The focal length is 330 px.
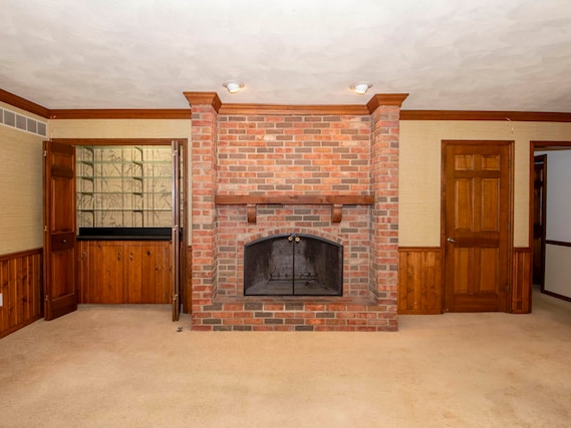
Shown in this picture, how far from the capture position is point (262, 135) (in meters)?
3.64

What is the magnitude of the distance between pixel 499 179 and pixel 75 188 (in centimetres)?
502

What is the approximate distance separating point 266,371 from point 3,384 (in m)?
1.87

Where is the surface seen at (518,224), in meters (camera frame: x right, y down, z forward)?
(2.75, 0.12, 3.88)

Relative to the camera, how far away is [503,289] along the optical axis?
12.8 ft

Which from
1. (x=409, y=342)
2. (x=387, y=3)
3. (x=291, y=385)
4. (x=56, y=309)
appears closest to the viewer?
(x=387, y=3)

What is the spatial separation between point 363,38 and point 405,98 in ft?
4.29

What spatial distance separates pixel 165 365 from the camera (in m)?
2.58

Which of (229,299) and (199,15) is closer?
(199,15)

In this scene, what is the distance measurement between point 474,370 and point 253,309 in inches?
77.8

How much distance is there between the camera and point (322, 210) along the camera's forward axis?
3.69m

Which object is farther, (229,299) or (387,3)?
(229,299)

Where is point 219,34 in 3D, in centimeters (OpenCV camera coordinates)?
(-43, -117, 213)

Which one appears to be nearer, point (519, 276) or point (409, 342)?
point (409, 342)

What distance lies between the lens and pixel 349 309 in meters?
3.34

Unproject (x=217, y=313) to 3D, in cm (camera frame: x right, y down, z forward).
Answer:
(-70, 101, 331)

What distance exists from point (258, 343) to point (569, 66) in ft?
11.4

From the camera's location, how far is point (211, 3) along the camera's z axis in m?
1.82

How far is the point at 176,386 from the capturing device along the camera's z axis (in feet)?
7.51

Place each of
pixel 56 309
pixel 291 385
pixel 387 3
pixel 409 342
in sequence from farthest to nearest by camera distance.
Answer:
pixel 56 309
pixel 409 342
pixel 291 385
pixel 387 3

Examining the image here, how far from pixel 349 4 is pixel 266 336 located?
2.79 metres

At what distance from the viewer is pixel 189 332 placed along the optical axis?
326 cm

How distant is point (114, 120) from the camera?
3.79 meters
